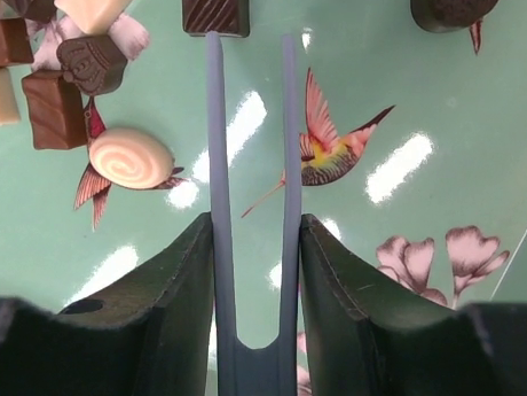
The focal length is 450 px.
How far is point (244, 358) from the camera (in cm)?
12.5
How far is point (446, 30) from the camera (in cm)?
17.2
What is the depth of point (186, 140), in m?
0.209
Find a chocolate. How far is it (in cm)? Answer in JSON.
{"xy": [215, 1], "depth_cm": 17.6}
